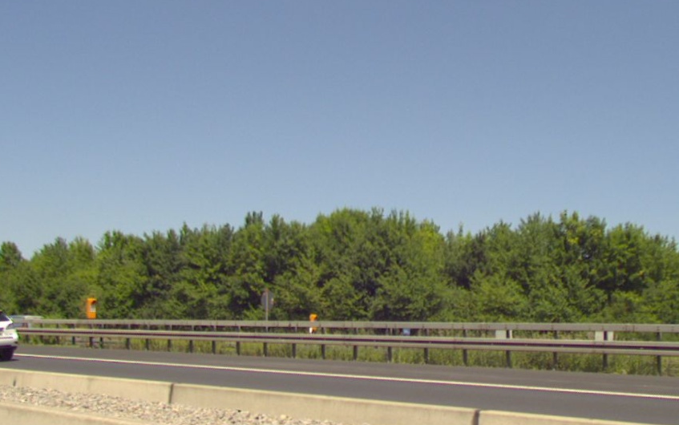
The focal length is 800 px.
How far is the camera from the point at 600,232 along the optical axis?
6640 centimetres

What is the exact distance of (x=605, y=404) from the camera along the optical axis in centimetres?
1256

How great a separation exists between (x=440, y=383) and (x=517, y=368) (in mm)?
4587

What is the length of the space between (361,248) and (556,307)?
1841 cm

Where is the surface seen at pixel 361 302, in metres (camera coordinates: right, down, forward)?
(1.97, 7.93, 71.77)

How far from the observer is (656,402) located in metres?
12.7

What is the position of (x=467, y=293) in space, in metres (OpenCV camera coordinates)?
(11.58, 7.00, 71.37)

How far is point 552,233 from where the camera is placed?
6719 centimetres

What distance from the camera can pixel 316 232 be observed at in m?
79.1

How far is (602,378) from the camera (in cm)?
1702

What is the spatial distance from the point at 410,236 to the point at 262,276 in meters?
14.8

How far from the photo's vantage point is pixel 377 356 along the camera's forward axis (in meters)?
25.0

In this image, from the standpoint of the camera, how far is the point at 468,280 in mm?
69994

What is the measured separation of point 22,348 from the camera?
74.3ft

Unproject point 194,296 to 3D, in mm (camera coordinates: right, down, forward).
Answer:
(-14342, 8071, 79060)

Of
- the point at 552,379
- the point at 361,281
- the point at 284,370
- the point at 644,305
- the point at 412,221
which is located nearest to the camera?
the point at 552,379

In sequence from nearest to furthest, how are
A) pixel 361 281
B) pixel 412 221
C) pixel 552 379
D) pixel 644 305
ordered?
pixel 552 379 → pixel 644 305 → pixel 361 281 → pixel 412 221

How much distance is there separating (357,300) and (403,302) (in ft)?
14.4

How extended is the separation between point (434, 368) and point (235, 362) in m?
6.78

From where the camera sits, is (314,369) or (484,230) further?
(484,230)

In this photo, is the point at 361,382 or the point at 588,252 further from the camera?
the point at 588,252

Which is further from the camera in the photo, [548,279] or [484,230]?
[484,230]

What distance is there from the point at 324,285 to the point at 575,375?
5848 cm
